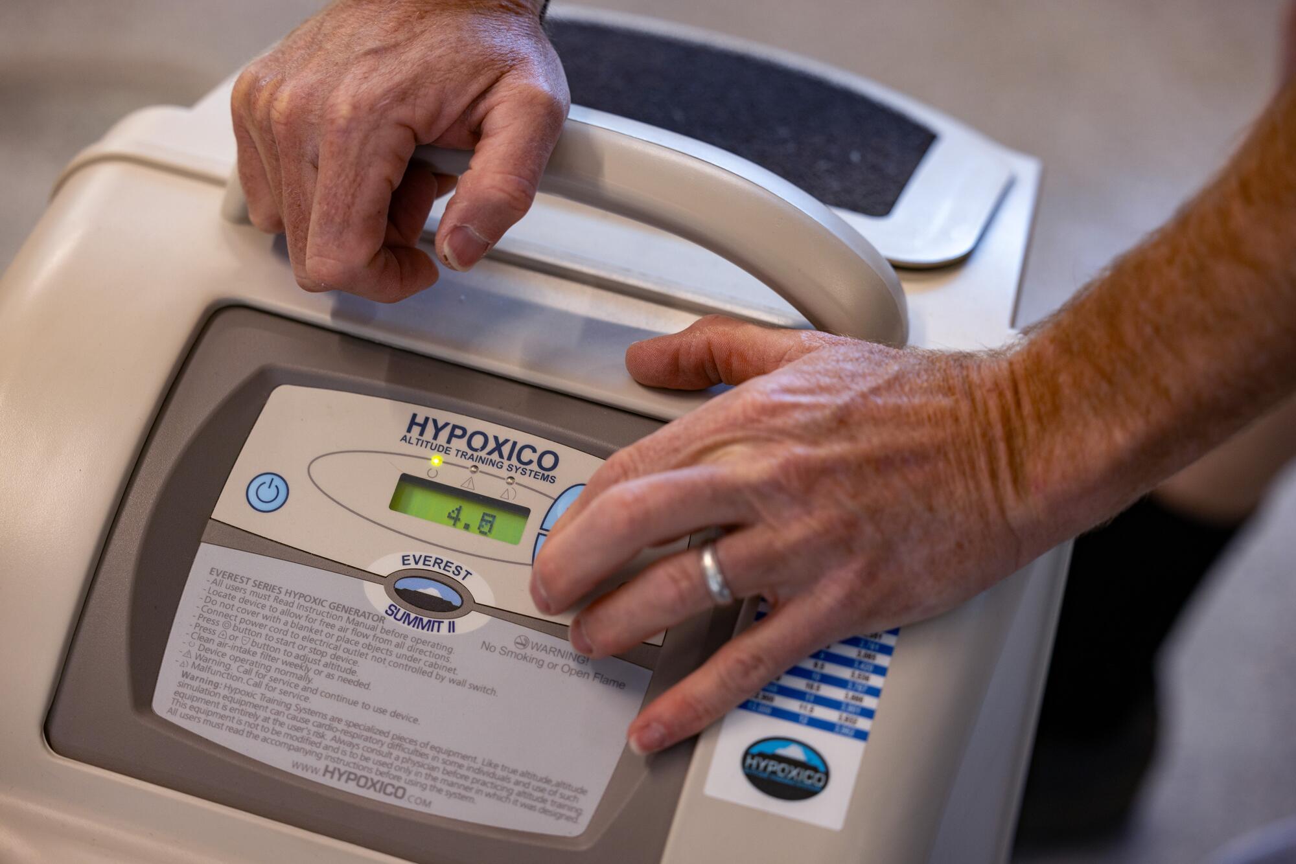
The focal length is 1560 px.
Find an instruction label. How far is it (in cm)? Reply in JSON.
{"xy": [394, 698], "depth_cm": 49.1}
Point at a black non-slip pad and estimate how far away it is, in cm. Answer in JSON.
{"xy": [749, 111], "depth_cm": 66.5}
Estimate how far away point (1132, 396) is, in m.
0.459
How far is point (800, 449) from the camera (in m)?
0.469
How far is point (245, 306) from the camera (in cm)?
54.1
